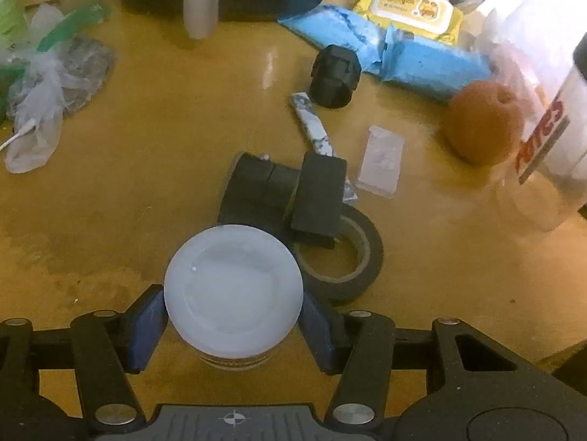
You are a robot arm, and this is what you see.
[request] Point to the black tape roll, then give the depth in cm.
[reply] (345, 256), 27 centimeters
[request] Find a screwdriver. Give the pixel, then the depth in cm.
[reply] I don't see a screwdriver.
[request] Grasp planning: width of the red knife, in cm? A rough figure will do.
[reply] I can't answer that: there isn't a red knife in the photo.
[request] Find a white-lidded jar. Give the pixel, then the depth in cm.
[reply] (233, 283), 15 centimeters
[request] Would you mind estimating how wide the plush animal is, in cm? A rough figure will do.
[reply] I can't answer that: there isn't a plush animal in the photo.
